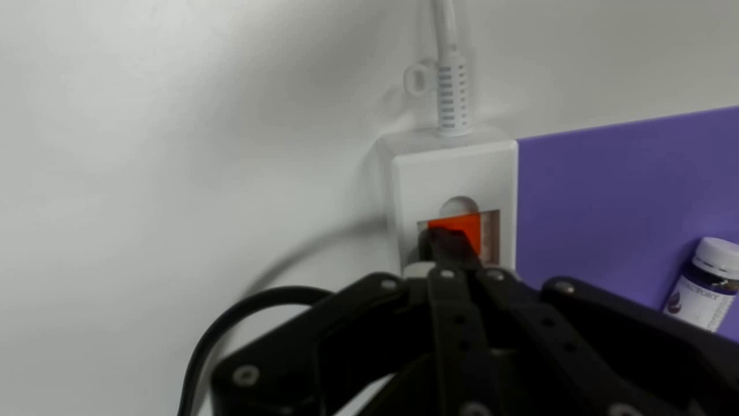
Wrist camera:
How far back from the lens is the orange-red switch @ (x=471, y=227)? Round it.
17 centimetres.
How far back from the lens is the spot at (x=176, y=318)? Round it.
22 centimetres.
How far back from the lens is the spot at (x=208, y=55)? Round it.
17 centimetres.
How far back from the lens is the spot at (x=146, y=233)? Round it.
20 centimetres.
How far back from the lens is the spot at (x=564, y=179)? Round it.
21 centimetres.
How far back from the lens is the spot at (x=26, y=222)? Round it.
19 centimetres.
